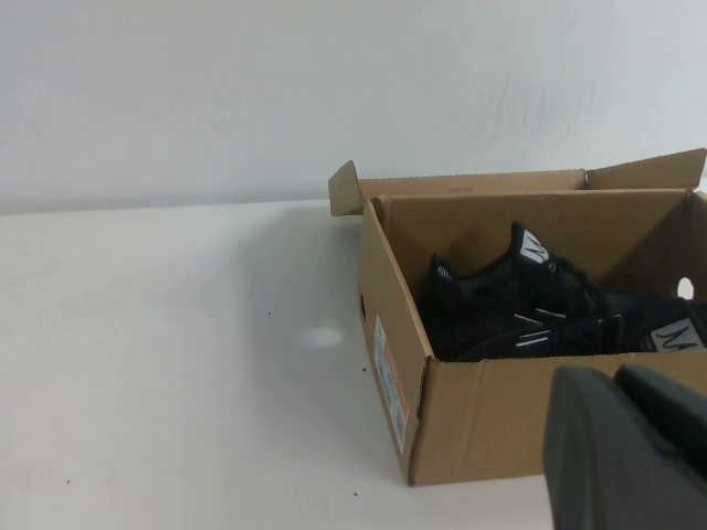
How far away from the viewer does the spot at pixel <439, 110> sit in m? A rough figure will do.
Answer:
The camera sees the spot at pixel <439, 110> at a depth of 0.82 m.
How far away from the viewer does the spot at pixel <545, 120> sit in m? A rough figure will do.
Answer:
The camera sees the spot at pixel <545, 120> at a depth of 0.86 m.
How far away from the viewer does the spot at pixel <242, 99> sit in m? A rough figure will do.
Answer:
The camera sees the spot at pixel <242, 99> at a depth of 0.76 m.
How far away from the viewer does the spot at pixel <141, 279> sit in m? A rough figure will do.
Answer:
The camera sees the spot at pixel <141, 279> at a depth of 0.69 m.
How far away from the viewer does the spot at pixel <455, 455> sit in m? A rough figure will do.
Answer:
The camera sees the spot at pixel <455, 455> at a depth of 0.47 m.
How far away from the viewer does the spot at pixel <440, 63> sit in m? A rough figure will do.
Answer:
The camera sees the spot at pixel <440, 63> at a depth of 0.78 m.
Distance of the spot at pixel <242, 99> relative to the spot at pixel <545, 120> in m? A rough figure will do.
Answer:
The distance from the spot at pixel <545, 120> to the spot at pixel <242, 99> is 0.39 m.
In this picture, how far from the camera is the spot at pixel <126, 332> in m? A rough figure will do.
Answer:
The range from the camera to the spot at pixel <126, 332> is 0.62 m.
